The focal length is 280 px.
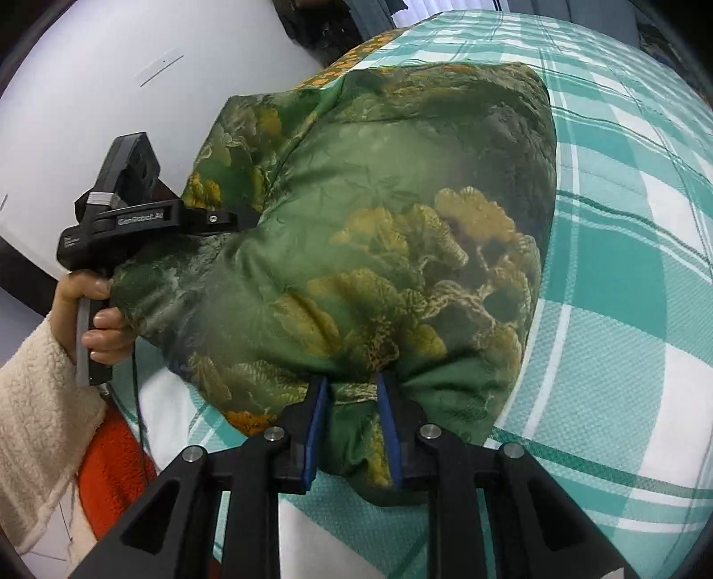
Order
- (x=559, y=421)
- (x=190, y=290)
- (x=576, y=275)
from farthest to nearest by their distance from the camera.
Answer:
(x=190, y=290) → (x=576, y=275) → (x=559, y=421)

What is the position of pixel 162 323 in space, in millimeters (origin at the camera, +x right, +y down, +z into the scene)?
(-113, 9, 138)

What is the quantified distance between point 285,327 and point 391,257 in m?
0.048

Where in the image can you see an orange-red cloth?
[115,459]

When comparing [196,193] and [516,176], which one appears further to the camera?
[196,193]

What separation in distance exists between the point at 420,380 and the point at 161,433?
0.201 metres

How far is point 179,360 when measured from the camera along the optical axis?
134 millimetres

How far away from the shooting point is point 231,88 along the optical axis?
4.110 ft

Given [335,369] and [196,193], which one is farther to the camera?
[196,193]

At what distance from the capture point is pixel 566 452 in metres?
0.076

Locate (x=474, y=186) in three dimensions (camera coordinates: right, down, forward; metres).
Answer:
(0.053, -0.053, 0.102)

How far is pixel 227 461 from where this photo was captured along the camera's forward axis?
2.56 inches

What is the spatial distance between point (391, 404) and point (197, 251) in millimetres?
150

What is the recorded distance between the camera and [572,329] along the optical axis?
0.097 m

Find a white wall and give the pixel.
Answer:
(112,89)

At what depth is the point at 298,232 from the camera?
11.4 centimetres

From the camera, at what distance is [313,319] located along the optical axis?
0.103 metres

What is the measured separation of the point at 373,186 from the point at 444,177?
1.21 inches

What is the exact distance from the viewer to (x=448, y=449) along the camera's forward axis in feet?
0.210
